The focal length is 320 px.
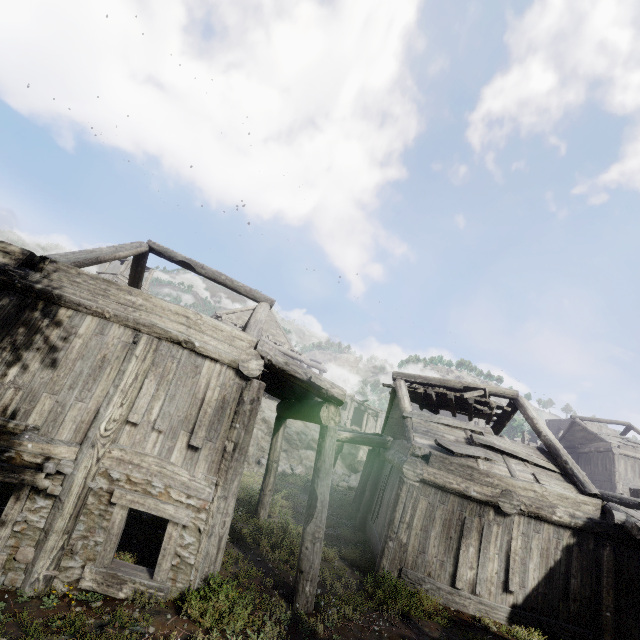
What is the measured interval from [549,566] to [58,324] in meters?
12.3

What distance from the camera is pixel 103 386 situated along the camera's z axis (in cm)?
600

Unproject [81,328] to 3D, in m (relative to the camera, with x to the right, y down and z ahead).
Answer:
(-4.57, 0.16, 6.13)

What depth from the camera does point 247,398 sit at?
6.75m

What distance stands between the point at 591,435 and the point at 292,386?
35.3 meters

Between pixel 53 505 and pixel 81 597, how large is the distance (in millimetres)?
1456

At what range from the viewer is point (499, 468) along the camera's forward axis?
907cm

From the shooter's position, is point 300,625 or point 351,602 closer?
point 300,625

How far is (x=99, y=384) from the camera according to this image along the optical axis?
5988mm

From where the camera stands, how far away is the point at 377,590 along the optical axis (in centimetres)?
727

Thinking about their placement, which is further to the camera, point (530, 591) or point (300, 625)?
point (530, 591)

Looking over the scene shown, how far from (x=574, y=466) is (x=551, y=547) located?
248 centimetres

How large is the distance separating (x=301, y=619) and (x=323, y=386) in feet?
13.5

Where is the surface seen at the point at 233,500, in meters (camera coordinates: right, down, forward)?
(-1.68, 3.50, 6.20)

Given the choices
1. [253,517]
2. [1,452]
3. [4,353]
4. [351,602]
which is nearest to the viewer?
[1,452]

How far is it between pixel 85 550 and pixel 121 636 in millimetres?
1583

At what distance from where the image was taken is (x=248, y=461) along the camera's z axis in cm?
2106

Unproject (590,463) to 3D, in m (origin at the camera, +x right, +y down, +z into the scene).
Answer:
(24.88, 13.20, 29.44)

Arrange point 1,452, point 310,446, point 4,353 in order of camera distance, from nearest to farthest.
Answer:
point 1,452, point 4,353, point 310,446

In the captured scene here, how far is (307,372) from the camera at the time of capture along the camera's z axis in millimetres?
7438

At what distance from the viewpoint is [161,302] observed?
6.80 m

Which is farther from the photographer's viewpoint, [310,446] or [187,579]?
[310,446]

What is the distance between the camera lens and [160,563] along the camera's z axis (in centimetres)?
554
